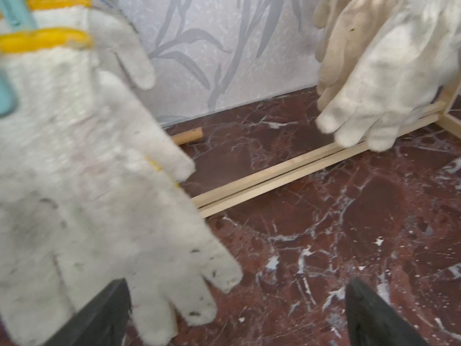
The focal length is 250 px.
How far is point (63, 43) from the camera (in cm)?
9.2
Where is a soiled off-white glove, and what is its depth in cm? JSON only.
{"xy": [408, 63], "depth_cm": 23.5}
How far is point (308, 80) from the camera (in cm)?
70.1
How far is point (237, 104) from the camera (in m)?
0.67
